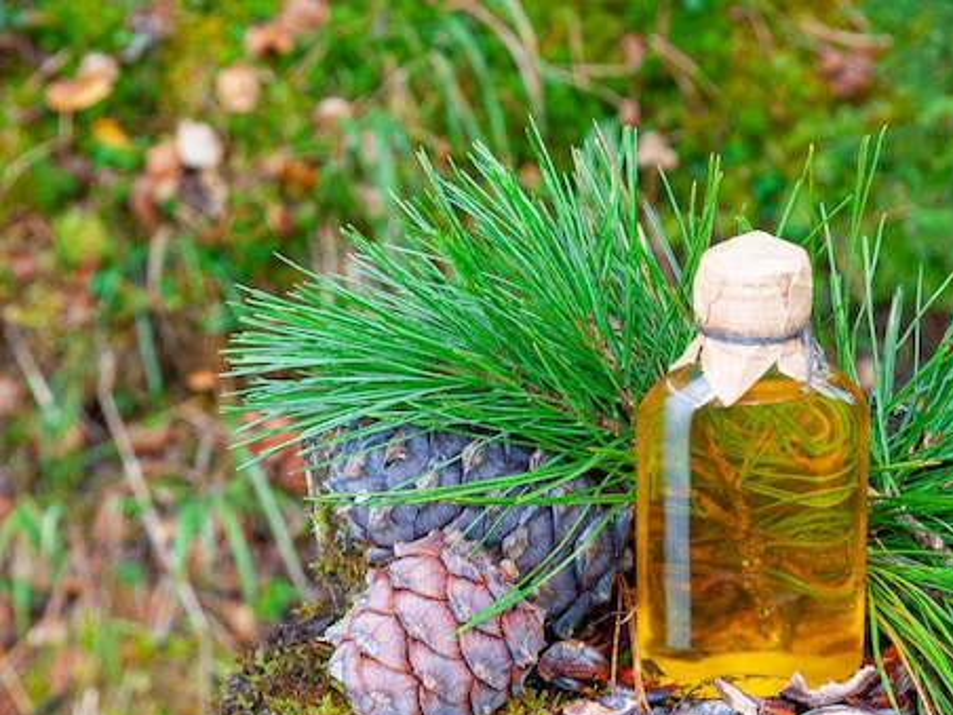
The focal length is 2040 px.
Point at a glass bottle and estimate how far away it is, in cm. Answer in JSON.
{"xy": [751, 490], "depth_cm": 60.4}
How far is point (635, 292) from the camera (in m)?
0.654
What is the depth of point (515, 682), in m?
0.622
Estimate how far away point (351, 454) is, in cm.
63.2
